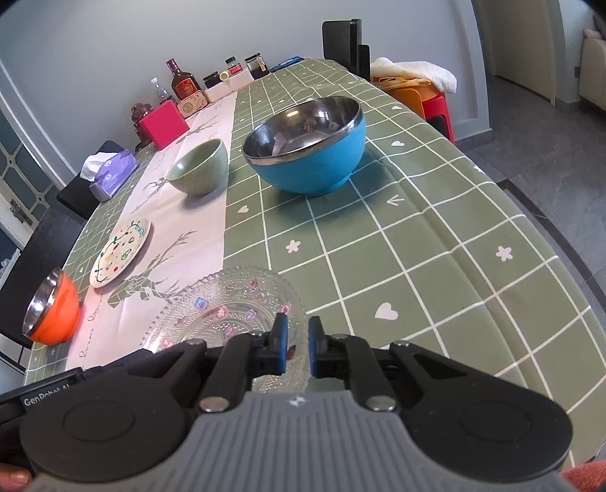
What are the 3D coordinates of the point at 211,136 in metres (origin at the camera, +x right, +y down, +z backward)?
(-0.205, -0.284, -0.615)

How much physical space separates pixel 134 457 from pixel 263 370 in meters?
0.059

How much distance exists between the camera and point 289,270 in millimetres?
240

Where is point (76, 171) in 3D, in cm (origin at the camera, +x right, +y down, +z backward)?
(-117.0, -44.1, -111.3)

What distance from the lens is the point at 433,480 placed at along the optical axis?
32mm

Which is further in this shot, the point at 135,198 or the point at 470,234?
the point at 135,198

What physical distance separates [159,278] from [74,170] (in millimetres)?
1371

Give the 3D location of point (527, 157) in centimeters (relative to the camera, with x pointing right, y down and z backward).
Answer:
(125.9, -53.6, -111.1)

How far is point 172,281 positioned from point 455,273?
0.913ft

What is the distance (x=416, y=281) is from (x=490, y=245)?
0.066m

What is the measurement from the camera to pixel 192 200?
414mm

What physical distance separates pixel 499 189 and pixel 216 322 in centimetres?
26.3

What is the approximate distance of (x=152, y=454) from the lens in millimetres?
37

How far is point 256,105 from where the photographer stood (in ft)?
2.112

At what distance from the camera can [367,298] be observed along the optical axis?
0.638 ft

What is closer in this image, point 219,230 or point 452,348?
point 452,348

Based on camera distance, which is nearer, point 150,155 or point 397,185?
point 397,185

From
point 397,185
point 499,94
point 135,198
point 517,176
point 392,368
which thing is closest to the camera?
point 392,368

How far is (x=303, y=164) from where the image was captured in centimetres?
23.4

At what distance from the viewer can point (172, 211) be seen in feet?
1.385

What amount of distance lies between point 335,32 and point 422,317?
854mm

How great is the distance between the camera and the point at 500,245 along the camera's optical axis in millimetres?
171

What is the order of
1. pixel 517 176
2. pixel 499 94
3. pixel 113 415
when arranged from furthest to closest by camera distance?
pixel 499 94, pixel 517 176, pixel 113 415
